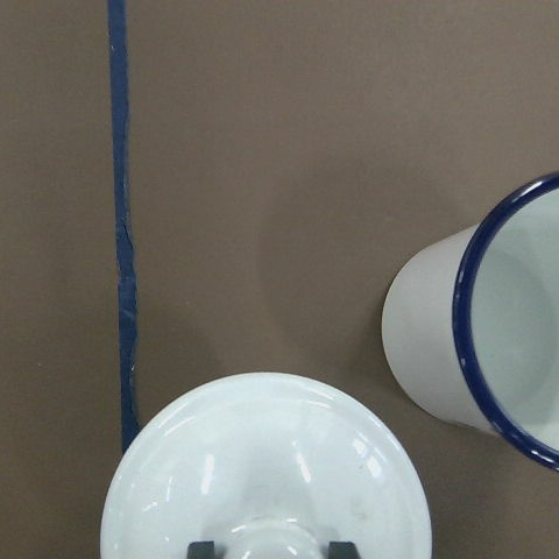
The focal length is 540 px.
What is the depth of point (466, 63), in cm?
29.8
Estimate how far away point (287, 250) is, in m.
0.280
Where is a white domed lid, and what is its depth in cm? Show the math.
Location: (259, 465)
Endpoints: (119, 465), (412, 465)
Span in the image = 412 - 119 = 293 px
True span ≈ 9.6 cm
Distance from the camera = focal length * true span / span in the image = 540 * 9.6 / 293 = 17.7 cm
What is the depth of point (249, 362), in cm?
27.3
